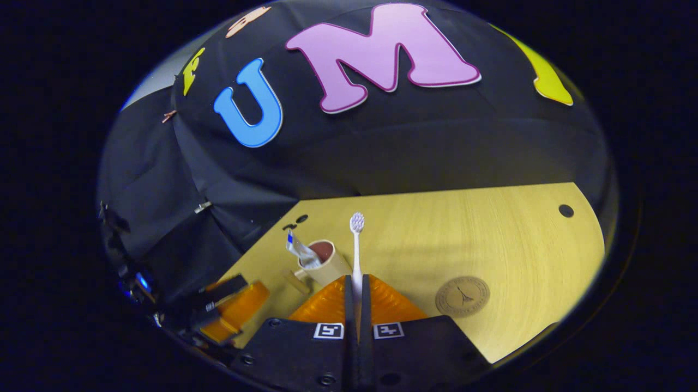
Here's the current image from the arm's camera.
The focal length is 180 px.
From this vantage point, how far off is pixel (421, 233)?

roughly 367 millimetres

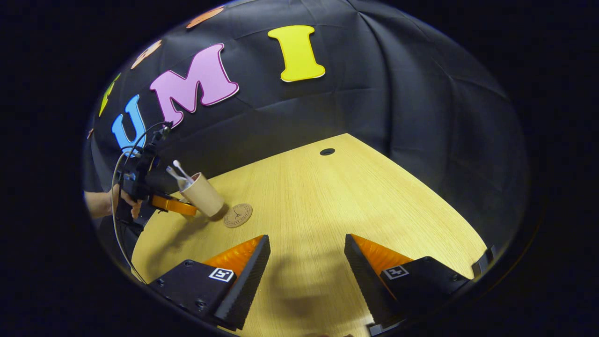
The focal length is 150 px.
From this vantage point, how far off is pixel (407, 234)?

roughly 172 millimetres

